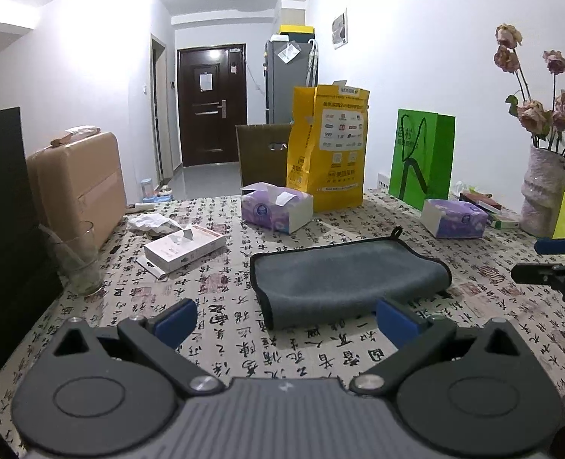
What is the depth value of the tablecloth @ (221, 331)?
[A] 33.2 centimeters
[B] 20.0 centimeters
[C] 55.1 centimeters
A

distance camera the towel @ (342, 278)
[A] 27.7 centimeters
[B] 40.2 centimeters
B

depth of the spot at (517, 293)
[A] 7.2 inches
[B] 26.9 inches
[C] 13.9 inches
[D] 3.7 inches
C

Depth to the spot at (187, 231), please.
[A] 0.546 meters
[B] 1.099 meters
A

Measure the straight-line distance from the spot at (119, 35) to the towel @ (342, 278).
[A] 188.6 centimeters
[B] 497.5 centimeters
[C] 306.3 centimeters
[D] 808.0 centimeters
C

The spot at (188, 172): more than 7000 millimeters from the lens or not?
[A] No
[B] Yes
A

